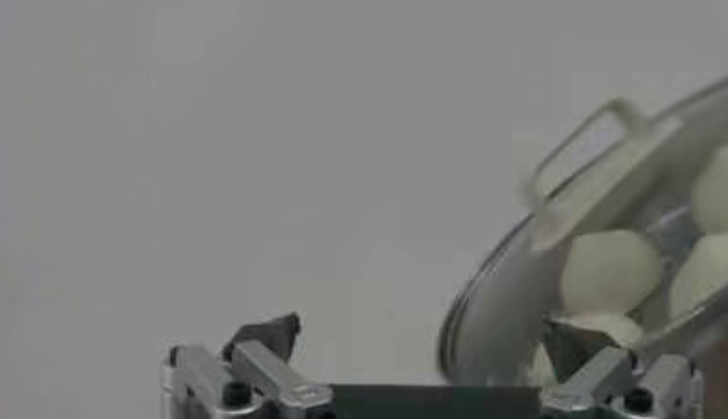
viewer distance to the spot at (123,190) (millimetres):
694
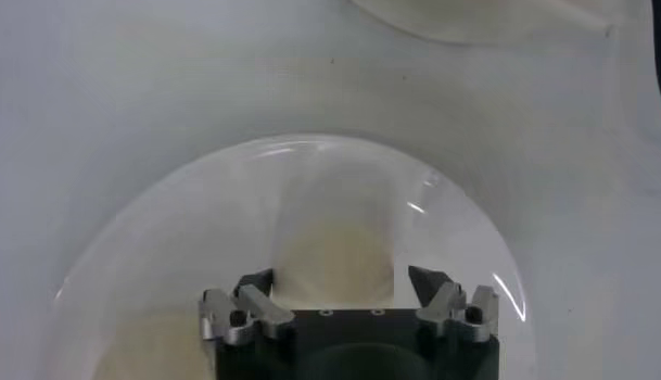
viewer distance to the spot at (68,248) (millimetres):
211
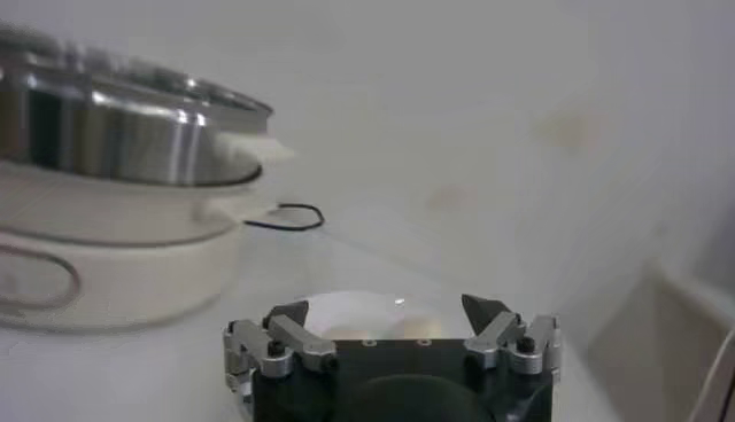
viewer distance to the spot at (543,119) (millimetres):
595
